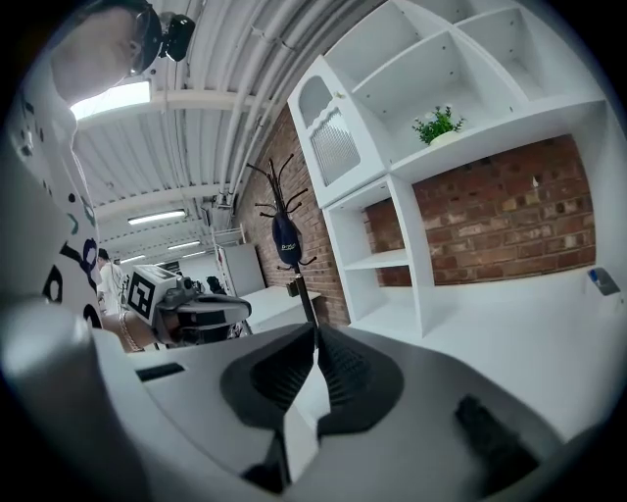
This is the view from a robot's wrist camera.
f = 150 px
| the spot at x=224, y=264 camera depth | 2113 millimetres. |
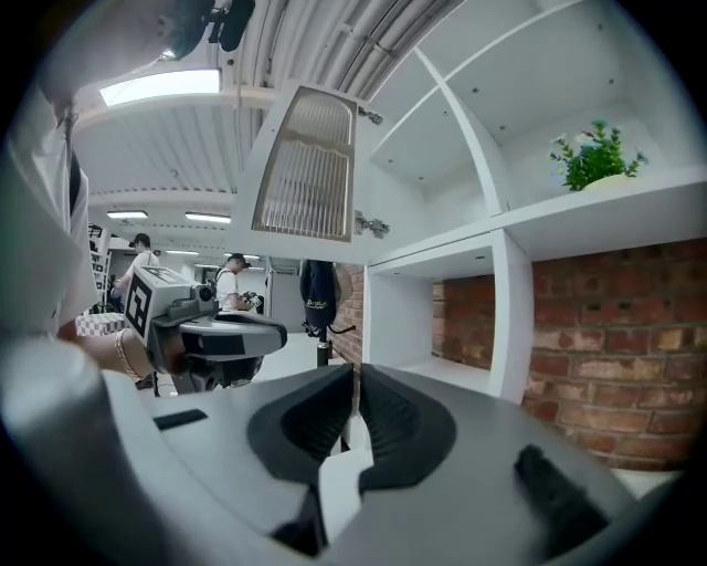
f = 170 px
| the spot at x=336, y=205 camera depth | 370 millimetres. |
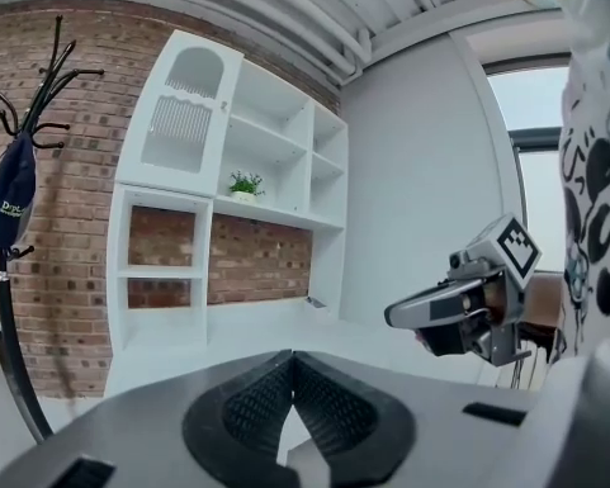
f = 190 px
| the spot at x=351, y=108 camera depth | 1468 millimetres. |
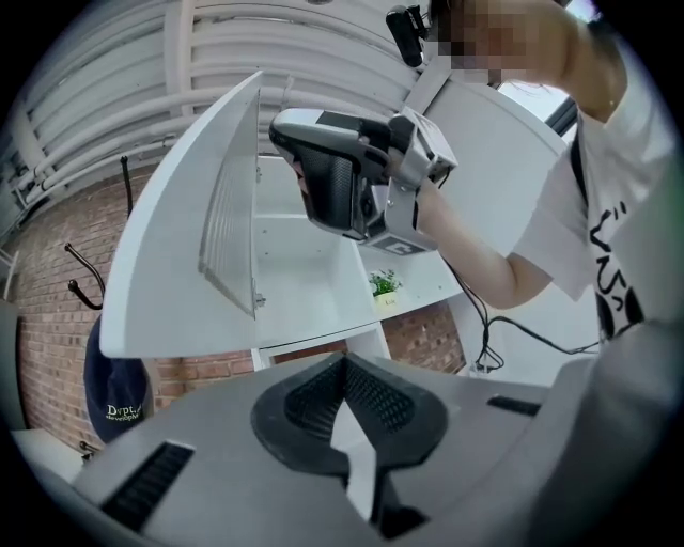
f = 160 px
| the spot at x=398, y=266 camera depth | 825 millimetres. |
